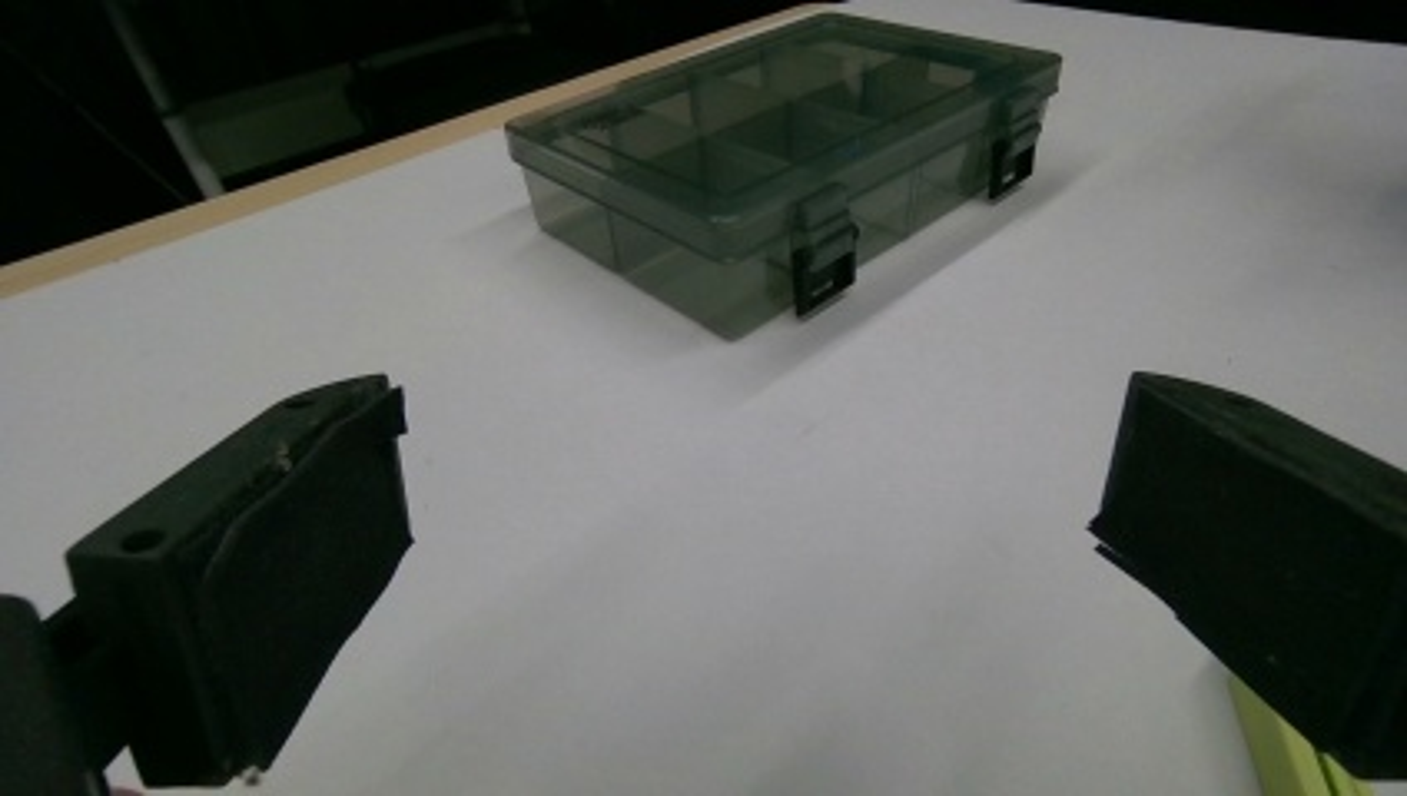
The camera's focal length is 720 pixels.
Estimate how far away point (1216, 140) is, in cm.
34.2
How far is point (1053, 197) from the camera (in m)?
0.311
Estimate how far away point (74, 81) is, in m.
1.403
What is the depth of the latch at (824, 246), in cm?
26.1
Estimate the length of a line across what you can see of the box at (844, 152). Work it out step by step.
Physical size ≈ 21.3 cm
Endpoints: (576, 247), (1056, 79)
Apparent size = √((1056 - 576)² + (247 - 79)²) = 509 px
